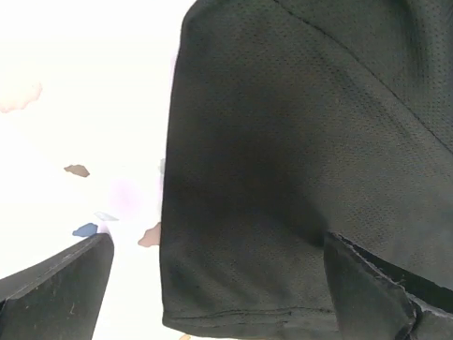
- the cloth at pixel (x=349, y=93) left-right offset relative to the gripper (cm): right: 4.7
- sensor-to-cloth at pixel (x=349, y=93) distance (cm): 12.4
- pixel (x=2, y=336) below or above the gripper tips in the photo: below
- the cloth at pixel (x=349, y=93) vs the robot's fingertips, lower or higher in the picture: higher
